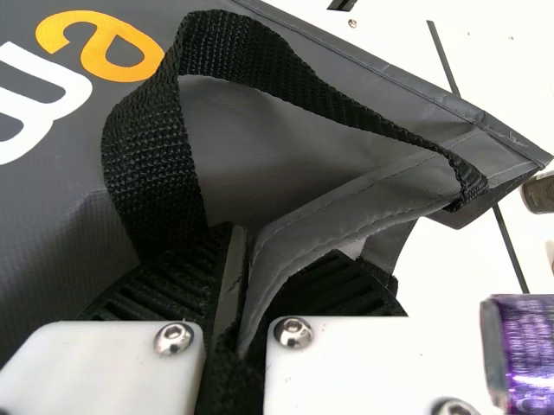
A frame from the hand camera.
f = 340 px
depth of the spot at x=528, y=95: 61cm
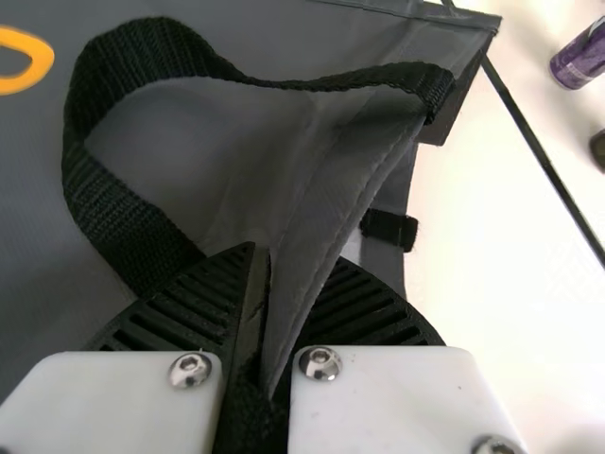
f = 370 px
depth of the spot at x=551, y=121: 46cm
